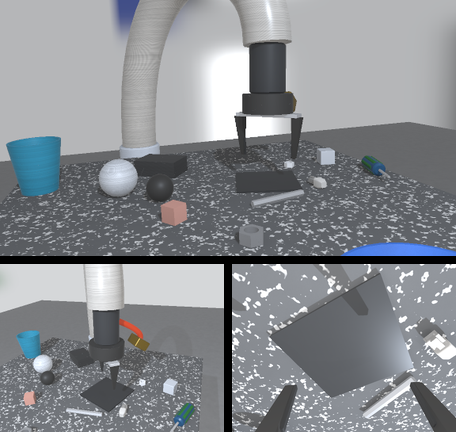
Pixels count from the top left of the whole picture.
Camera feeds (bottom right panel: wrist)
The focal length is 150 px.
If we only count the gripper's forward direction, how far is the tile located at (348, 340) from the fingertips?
about 38 mm
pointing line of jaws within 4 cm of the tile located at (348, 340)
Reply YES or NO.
YES
